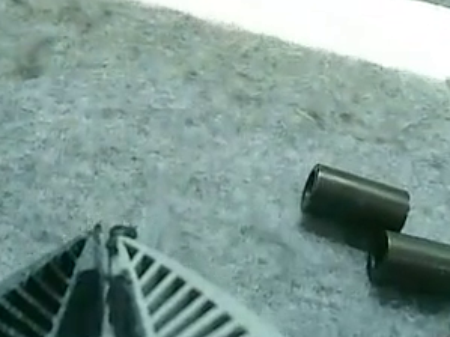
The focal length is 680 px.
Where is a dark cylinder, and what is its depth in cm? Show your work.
Position in the image: (410, 264)
Opposite edges: (421, 292), (433, 241)
Size in pixels = sqrt((433 - 421)**2 + (292 - 241)**2) = 52 px
True size ~ 1.8 cm
Distance from the camera = focal length * true size / size in pixels = 680 * 1.8 / 52 = 23.5 cm
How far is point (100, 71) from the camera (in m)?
0.284
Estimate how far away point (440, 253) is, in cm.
22.7
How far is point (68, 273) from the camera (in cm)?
12.1
